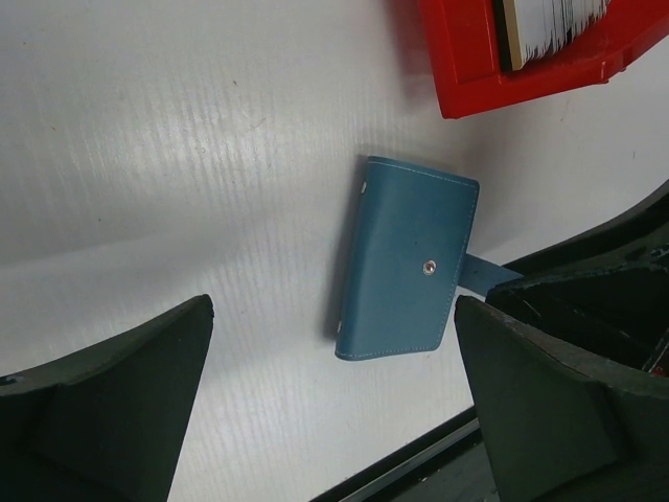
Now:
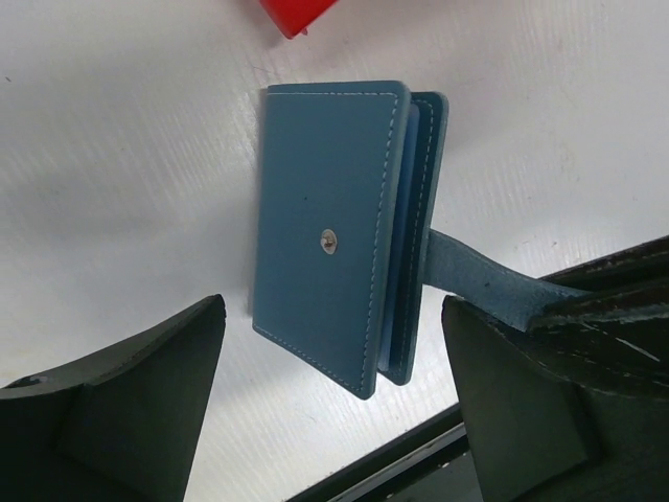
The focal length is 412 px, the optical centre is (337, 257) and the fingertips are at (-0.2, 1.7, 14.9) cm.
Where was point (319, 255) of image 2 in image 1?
[421, 276]
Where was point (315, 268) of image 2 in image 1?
[417, 283]
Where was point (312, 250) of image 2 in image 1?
[416, 273]
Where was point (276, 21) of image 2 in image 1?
[438, 106]
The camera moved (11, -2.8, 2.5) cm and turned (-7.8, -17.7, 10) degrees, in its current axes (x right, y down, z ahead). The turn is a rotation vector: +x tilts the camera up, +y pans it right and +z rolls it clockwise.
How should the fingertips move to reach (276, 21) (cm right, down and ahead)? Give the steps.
Match in image 1: (438, 106)
Lens distortion: small
Corrected for the turn = (438, 106) rotated by (7.8, 17.7, -10) degrees = (561, -19)
Disparity in x = 561 - 276 = 285 px
Pixels from centre = 561 - 337 = 224 px
Depth = (focal length × move right - pixels from centre × move ahead) / disparity = (412 × 11 - 224 × 2.5) / 285 = (4532 - 560) / 285 = 3972 / 285 = 13.9 cm
Right of the camera = (x - centre x) × depth / focal length = (276 - 337) × 13.9 / 412 = -2.1 cm
Down from the camera = (y - centre y) × depth / focal length = (21 - 257) × 13.9 / 412 = -8.0 cm
From the fingertips = (right, down, depth) - fingertips = (-2.1, -8.0, 13.9) - (-0.2, 1.7, 14.9) = (-1.9, -9.7, -1.0) cm
Between the fingers? no
